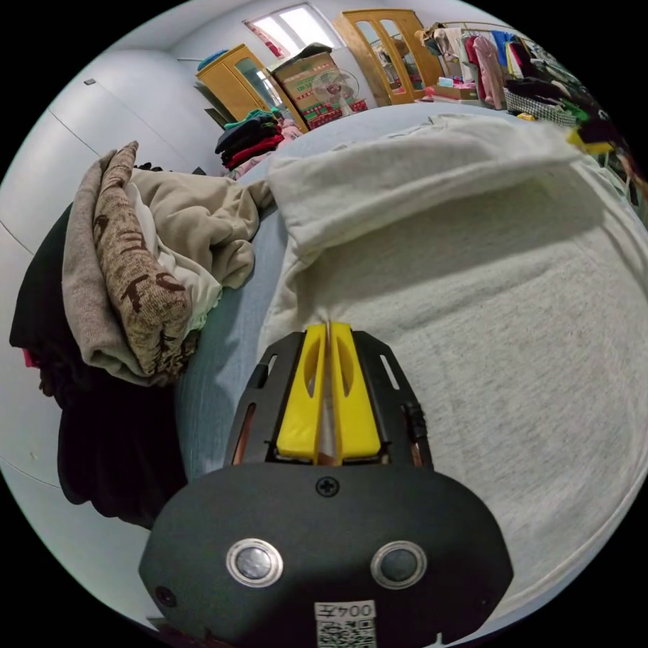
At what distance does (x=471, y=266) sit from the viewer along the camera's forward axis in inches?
5.12

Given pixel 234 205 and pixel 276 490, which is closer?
pixel 276 490

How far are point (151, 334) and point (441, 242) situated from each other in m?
0.250

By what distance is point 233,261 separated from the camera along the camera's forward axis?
25.5 centimetres

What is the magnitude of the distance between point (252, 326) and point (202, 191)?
0.899 feet

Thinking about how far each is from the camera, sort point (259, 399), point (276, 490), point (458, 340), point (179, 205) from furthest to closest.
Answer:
point (179, 205), point (458, 340), point (259, 399), point (276, 490)

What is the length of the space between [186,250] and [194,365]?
0.160 m

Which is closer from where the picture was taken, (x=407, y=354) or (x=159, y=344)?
(x=407, y=354)

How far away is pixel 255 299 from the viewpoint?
0.779 ft

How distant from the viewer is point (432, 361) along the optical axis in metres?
0.120

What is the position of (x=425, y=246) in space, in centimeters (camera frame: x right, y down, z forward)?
(8.8, -6.8, 15.4)

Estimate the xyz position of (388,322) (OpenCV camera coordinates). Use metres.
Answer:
(0.048, -0.002, 0.145)

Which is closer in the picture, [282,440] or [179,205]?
[282,440]

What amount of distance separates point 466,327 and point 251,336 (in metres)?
0.205

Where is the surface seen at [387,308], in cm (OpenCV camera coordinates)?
(4.9, -1.3, 15.0)

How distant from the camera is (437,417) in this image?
0.105m

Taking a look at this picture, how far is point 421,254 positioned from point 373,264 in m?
0.043

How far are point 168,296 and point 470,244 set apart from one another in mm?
244

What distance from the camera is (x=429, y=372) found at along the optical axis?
119 mm

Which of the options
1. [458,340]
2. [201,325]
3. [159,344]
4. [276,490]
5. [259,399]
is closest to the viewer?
[276,490]

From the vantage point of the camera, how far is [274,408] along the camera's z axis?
0.072m

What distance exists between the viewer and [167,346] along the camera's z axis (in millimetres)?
175

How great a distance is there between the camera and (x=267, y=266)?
254mm
